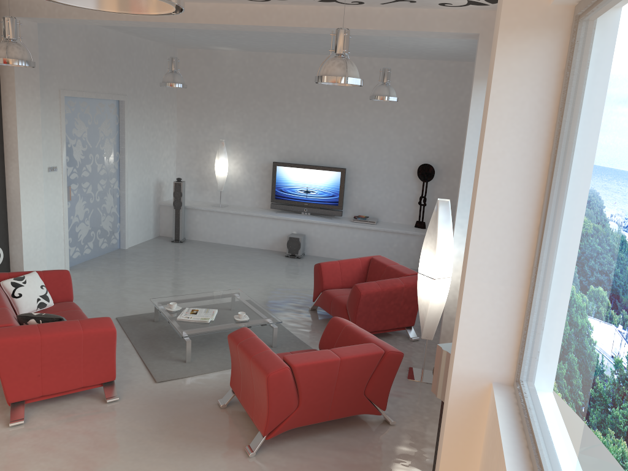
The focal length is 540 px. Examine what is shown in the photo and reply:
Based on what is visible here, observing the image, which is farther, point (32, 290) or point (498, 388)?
point (32, 290)

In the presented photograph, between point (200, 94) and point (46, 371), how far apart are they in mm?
7081

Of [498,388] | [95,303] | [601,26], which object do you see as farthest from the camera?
[95,303]

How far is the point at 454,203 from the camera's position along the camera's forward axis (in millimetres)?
9567

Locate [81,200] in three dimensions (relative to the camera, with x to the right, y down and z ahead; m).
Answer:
(-3.49, -0.53, 8.15)

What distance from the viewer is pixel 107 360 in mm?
4558

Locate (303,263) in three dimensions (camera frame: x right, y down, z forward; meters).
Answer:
(-0.18, 0.47, 9.20)

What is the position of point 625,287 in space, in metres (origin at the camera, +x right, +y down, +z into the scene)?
(0.81, 0.14, 1.41)

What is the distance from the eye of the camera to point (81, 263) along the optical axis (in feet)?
27.3

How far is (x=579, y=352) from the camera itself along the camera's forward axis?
68.7 inches

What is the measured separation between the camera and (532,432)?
223 cm

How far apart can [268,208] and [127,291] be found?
12.3 ft

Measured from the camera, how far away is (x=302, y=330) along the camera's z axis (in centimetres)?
634

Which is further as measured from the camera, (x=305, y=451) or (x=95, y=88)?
(x=95, y=88)

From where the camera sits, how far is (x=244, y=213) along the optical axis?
986 cm

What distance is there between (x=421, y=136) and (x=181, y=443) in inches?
274

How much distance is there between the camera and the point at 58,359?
4311 millimetres

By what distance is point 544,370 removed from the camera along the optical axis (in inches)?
86.9

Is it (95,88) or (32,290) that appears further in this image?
(95,88)

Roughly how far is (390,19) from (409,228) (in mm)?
4800

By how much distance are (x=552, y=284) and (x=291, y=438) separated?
105 inches

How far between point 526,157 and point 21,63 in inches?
172

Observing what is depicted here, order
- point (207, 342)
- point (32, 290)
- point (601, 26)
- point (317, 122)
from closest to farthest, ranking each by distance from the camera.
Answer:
point (601, 26) < point (32, 290) < point (207, 342) < point (317, 122)
